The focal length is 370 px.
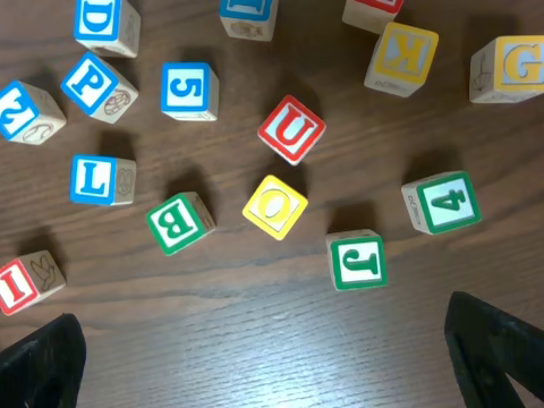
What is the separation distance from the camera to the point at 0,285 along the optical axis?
0.767 ft

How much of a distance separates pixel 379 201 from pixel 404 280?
55 millimetres

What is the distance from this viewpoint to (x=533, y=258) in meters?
0.24

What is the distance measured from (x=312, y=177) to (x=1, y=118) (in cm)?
20.8

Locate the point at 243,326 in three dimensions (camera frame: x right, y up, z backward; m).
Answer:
(-0.020, -0.086, -0.256)

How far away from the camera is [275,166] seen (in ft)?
0.82

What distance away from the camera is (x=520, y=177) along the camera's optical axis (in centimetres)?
24.2

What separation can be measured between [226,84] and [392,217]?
0.14 metres

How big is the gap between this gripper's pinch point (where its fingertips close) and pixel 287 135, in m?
0.15

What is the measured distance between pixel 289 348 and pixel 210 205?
0.11m

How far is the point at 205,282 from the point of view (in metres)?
0.26

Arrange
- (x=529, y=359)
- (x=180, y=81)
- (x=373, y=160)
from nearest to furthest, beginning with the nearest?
(x=529, y=359), (x=180, y=81), (x=373, y=160)

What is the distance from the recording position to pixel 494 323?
78 millimetres

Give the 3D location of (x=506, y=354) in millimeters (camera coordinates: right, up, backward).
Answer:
(46, -30, -75)

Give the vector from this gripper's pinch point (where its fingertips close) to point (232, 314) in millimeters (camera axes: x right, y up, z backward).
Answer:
(-22, -43, -161)

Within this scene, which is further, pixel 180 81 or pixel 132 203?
pixel 132 203

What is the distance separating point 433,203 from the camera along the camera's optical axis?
0.708 feet

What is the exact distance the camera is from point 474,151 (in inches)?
9.58

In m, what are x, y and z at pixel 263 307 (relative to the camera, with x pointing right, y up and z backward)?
(-0.006, -0.072, -0.255)

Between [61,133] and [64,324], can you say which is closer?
[64,324]

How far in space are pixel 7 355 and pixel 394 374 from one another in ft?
0.79

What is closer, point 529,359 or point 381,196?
point 529,359

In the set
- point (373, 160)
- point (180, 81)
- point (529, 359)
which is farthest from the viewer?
point (373, 160)

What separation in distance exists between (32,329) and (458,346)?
291 mm

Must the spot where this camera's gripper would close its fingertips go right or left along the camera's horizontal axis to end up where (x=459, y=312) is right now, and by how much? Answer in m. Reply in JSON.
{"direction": "right", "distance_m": 0.051}

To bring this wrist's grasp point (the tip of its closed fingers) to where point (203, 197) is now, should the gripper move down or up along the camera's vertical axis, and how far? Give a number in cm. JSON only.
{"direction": "up", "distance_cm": 3.9}

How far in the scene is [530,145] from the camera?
24.1cm
